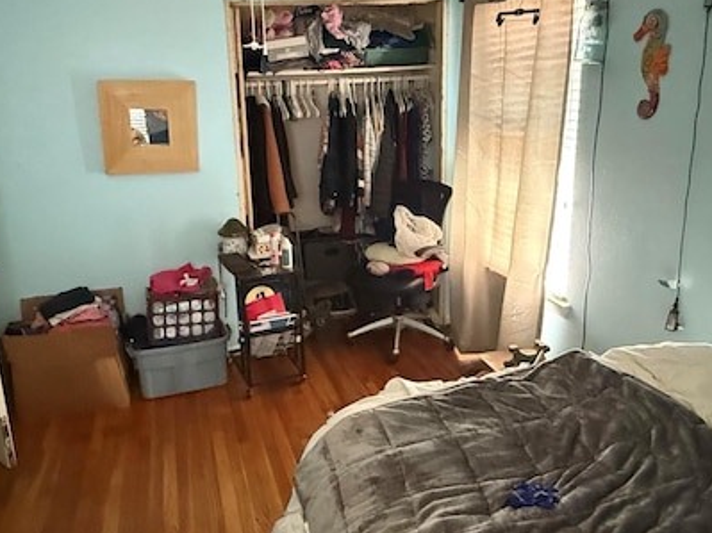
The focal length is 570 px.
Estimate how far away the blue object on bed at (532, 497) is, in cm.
125.1
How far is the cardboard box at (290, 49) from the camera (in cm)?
336.5
